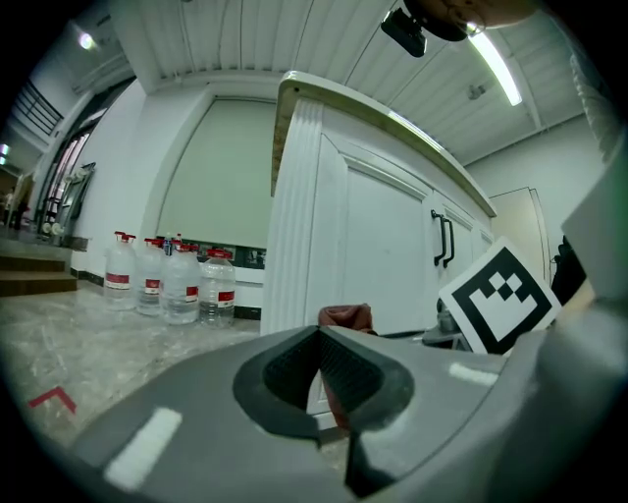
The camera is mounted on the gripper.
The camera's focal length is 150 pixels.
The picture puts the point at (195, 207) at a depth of 1.137 metres.
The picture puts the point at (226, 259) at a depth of 0.916 metres.
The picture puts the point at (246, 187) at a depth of 1.283 metres.
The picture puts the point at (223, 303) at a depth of 0.796 metres.
